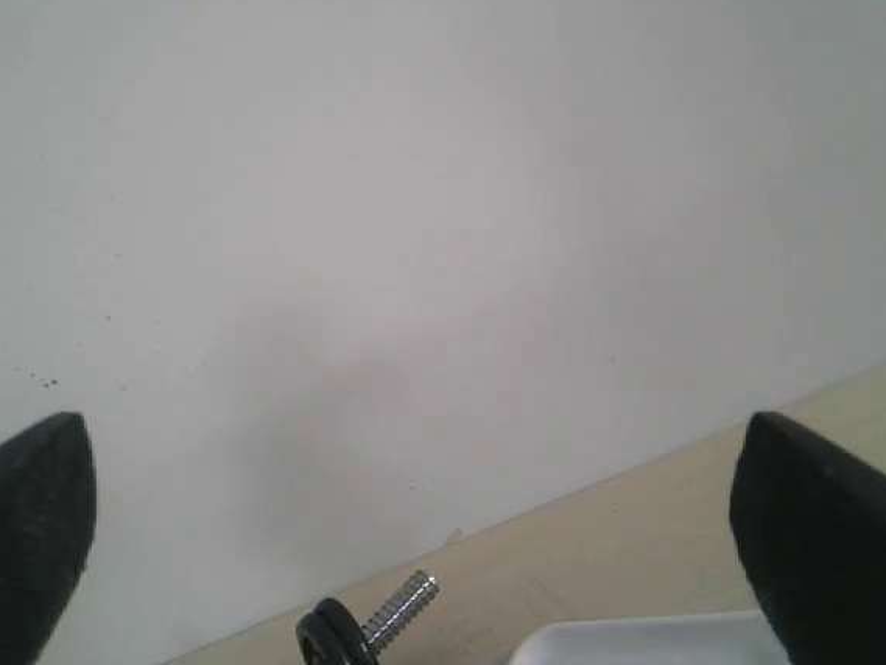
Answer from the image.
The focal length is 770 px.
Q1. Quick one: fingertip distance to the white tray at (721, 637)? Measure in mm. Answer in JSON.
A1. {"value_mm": 442}

